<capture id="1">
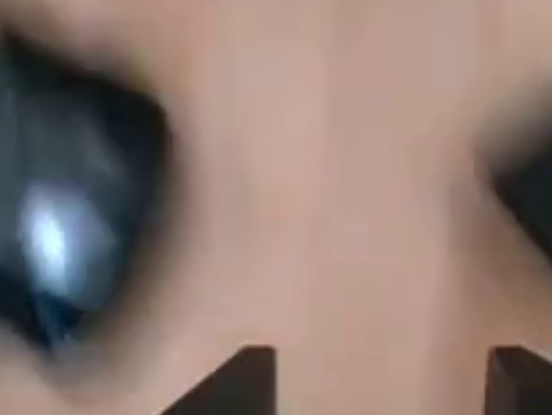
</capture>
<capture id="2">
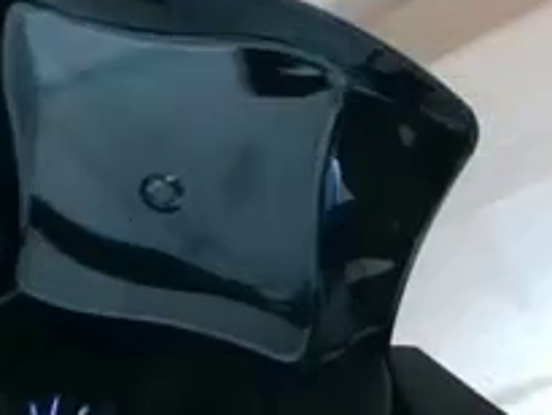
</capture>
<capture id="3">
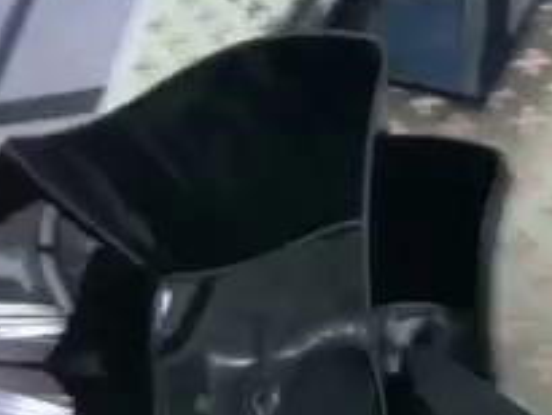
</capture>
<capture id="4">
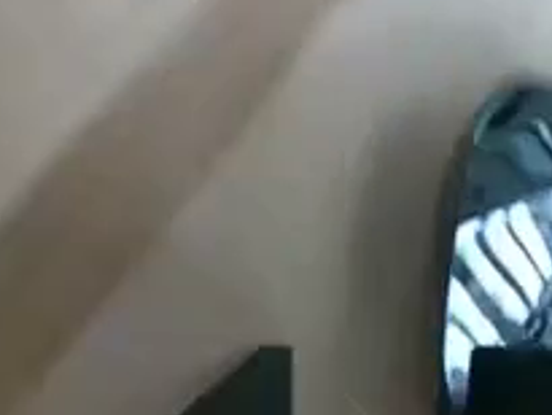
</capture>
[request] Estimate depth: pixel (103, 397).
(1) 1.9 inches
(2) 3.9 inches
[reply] 2
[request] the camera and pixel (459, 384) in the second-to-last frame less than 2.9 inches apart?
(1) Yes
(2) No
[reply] 2
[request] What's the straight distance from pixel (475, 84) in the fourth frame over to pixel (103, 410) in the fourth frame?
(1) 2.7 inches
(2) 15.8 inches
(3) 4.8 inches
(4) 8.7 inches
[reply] 1
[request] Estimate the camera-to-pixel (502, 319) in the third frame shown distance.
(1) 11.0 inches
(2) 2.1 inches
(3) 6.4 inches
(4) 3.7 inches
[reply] 3
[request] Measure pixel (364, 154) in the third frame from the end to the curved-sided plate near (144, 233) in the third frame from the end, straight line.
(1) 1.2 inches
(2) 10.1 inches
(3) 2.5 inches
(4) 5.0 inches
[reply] 1
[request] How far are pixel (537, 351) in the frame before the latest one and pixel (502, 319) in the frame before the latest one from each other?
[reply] 0.4 inches
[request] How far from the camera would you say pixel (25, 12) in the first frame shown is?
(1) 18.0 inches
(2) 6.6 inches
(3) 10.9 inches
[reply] 3
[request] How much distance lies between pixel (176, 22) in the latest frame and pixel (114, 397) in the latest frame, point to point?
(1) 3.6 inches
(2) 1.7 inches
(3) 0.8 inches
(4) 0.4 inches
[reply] 2
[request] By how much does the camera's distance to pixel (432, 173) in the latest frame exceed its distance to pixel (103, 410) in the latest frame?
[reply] 0.9 inches
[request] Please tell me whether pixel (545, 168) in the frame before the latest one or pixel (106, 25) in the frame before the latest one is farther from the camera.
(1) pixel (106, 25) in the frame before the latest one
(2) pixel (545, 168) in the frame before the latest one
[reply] 1
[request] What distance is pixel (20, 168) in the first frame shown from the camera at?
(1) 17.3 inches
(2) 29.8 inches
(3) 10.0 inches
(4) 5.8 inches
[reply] 3
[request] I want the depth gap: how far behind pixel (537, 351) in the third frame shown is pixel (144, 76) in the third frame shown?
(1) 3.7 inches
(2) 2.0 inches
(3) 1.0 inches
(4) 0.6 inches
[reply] 1
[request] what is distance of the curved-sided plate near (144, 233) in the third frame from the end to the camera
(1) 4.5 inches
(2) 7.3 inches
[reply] 1
